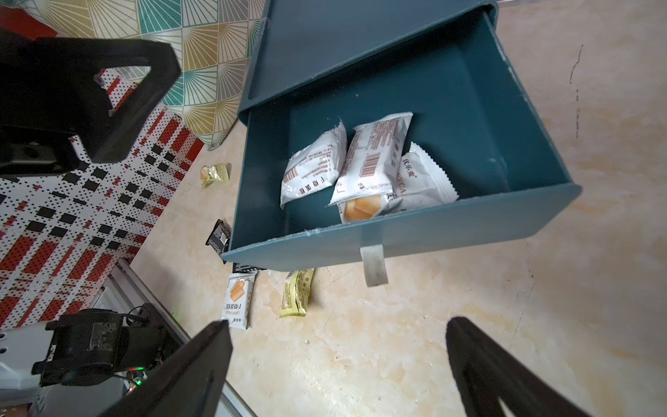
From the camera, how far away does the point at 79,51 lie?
137 millimetres

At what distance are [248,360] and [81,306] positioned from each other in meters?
0.546

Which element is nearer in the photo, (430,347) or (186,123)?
(430,347)

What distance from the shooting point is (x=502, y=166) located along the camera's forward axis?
155mm

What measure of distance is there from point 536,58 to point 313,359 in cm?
51.2

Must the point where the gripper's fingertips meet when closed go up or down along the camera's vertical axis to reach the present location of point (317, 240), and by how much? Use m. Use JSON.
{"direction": "up", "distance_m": 0.032}

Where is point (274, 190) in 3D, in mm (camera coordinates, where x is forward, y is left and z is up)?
(211, 55, 13)

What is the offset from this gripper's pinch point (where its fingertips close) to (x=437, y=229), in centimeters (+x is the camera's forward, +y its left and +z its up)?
(2.9, -5.4, 3.9)

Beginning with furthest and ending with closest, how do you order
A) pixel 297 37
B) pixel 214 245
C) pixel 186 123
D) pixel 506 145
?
pixel 186 123 → pixel 214 245 → pixel 297 37 → pixel 506 145

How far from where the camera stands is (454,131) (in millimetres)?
178

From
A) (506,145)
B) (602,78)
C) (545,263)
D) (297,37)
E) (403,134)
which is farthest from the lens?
(602,78)

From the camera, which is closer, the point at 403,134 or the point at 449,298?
the point at 403,134

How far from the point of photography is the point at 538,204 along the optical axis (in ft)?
0.334

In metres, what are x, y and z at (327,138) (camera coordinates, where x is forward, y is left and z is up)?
(0.186, 0.006, 0.050)

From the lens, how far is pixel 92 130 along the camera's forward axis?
0.476 feet

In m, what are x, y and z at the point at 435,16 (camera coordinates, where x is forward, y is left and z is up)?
(0.143, -0.061, 0.108)

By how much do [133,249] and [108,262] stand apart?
57 millimetres

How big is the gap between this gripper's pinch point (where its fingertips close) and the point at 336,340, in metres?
0.245

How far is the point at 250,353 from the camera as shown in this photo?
35.6 cm

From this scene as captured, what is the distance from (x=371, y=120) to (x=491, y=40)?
0.100 meters

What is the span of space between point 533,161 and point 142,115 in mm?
224

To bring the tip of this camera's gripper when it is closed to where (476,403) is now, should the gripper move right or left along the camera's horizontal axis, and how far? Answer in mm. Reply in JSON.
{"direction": "right", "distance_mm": 47}

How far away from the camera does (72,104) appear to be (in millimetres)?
145

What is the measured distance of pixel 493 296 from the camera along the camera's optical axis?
25.8cm

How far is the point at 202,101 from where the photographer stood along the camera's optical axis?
1.797 ft

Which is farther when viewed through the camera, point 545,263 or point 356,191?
point 545,263

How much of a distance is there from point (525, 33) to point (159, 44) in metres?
0.494
